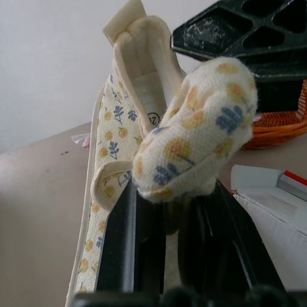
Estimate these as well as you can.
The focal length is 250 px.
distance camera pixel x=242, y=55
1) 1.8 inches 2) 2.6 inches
2
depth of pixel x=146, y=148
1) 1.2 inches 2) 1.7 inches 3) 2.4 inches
3
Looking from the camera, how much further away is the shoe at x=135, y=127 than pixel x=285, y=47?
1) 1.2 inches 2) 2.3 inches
2
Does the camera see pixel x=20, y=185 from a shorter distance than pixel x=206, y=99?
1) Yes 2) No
2
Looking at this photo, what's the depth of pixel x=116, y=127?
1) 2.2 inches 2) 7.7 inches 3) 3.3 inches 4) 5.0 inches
4
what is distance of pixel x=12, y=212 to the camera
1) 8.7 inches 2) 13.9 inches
2
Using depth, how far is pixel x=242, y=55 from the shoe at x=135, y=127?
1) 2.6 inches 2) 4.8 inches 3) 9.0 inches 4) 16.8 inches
1
